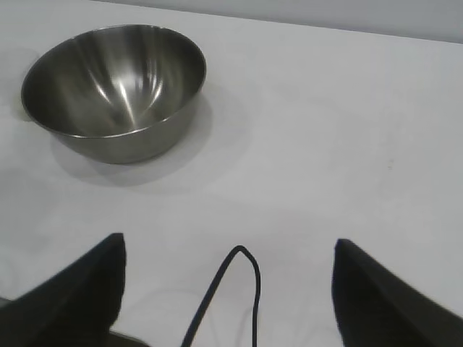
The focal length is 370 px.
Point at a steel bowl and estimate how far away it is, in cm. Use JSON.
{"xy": [114, 90], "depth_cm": 52.4}
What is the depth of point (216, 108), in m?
0.534
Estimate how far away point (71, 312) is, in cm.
8.3
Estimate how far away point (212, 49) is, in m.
0.637
